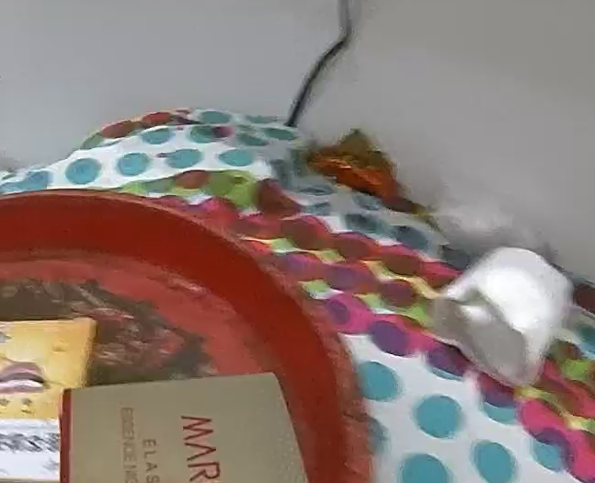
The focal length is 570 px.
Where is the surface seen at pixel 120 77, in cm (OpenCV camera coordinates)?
(-17.2, -17.6, 55.1)

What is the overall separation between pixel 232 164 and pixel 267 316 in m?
0.153

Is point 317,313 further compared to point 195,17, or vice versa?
point 195,17

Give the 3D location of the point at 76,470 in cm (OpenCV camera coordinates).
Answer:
(-3.6, 3.7, 8.3)

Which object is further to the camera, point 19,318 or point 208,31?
point 208,31

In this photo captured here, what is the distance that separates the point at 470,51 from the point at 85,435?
354mm

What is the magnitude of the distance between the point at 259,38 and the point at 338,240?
19.2cm

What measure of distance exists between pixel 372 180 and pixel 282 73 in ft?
0.381

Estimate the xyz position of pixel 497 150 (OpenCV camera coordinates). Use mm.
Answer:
(140, -69, 378)

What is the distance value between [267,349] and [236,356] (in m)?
0.015

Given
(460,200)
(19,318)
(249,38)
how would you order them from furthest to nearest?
(249,38)
(460,200)
(19,318)

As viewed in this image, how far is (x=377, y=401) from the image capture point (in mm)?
255

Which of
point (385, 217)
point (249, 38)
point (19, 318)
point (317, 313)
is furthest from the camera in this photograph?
point (249, 38)

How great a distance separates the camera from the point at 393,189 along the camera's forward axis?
42.7 centimetres

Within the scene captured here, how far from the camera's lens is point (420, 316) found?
311 millimetres

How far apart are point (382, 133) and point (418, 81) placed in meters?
0.054

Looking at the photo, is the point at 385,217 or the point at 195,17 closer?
the point at 385,217

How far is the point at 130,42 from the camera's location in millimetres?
521

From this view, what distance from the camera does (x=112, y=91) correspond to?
22.28 inches

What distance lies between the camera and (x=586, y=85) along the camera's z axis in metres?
0.322

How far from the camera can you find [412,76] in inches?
15.42

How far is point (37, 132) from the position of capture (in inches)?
26.53

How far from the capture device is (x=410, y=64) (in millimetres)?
389
